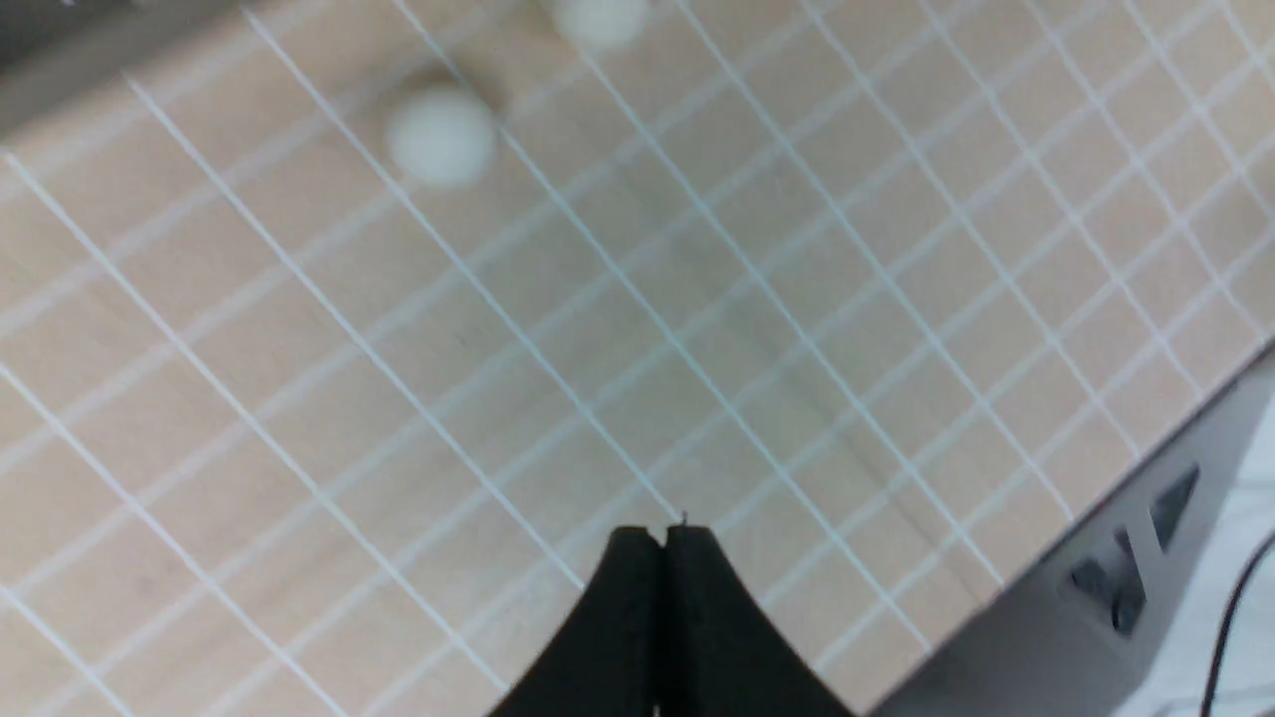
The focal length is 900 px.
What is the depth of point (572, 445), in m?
0.36
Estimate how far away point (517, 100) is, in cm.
36.7
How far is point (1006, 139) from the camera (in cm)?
42.7
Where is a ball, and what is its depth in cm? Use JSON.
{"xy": [440, 130], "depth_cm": 35.7}
